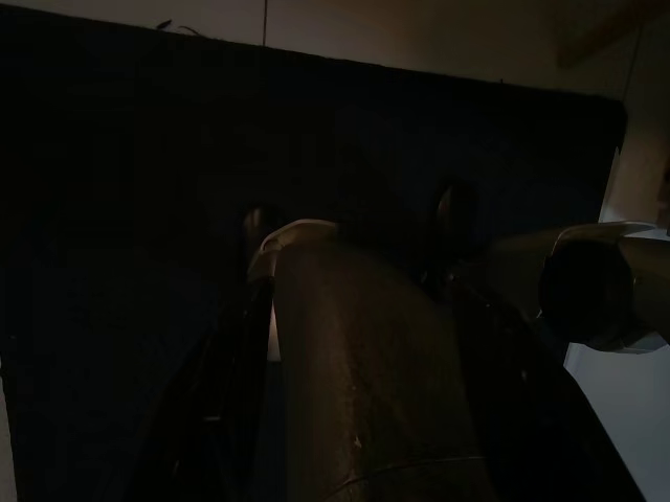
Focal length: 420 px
Depth estimate for the point at (397, 323), please.
5.0 inches from the camera.
Does the point at (428, 483) fall at a range of less than 2 inches from the camera? Reply YES or NO.
NO
Between the point at (74, 61) and the point at (500, 158), which is at greater depth?
That's the point at (500, 158).
Could you figure out which of the point at (634, 272) and the point at (19, 202) is farther away?
It's the point at (19, 202).
From the point at (209, 238), how far is the point at (74, 61)?
roughly 10.5 inches
